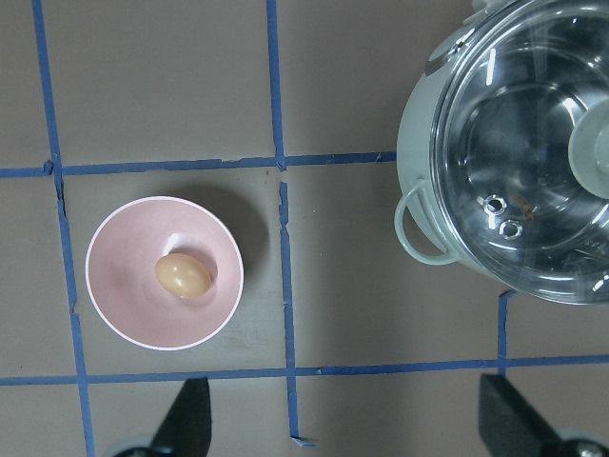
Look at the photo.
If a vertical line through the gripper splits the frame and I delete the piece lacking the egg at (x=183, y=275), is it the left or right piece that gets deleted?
right
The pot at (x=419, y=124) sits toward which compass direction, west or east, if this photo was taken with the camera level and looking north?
east
